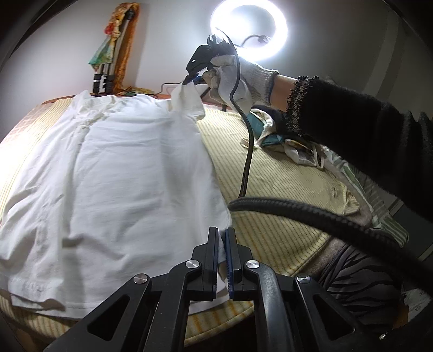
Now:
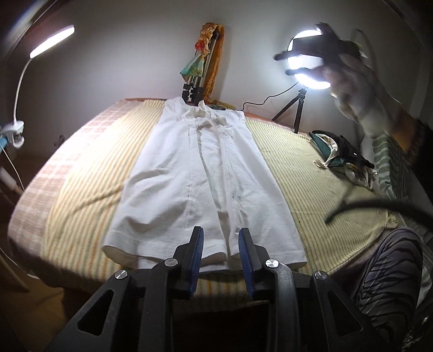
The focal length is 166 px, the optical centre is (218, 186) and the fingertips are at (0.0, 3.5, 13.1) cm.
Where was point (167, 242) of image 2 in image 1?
[25, 278]
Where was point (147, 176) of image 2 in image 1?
[17, 200]
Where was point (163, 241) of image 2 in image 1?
[22, 277]
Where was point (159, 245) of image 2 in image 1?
[20, 281]
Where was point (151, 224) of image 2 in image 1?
[11, 259]
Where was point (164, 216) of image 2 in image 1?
[19, 248]
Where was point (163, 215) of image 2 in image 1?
[18, 248]
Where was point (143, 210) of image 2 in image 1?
[6, 244]
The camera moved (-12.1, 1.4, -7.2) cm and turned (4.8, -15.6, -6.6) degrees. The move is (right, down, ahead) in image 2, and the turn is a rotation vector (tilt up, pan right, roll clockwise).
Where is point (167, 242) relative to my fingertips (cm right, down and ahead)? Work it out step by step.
In image 1: (25, 278)
Lens distortion: too large to triangulate
Estimated depth ~ 16.2 cm
Right of the camera ~ -5.3 cm
Down from the camera ~ 5.9 cm
Offset = (right, down, depth) - fingertips = (-5.3, 5.9, 16.2) - (0.0, 3.5, 13.1) = (-5.3, 2.4, 3.1) cm
If I closed now, would that point be between the fingertips? no
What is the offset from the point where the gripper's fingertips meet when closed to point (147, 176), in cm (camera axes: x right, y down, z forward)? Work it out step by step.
In image 1: (17, 200)
Lens distortion: too large to triangulate
Estimated depth ~ 22.0 cm
Right of the camera ~ -10.0 cm
Down from the camera ~ -1.5 cm
Offset = (right, down, depth) - fingertips = (-10.0, -1.5, 22.0) - (0.0, 3.5, 13.1) = (-10.0, -5.0, 8.9) cm
If I closed now, would that point be between the fingertips? no
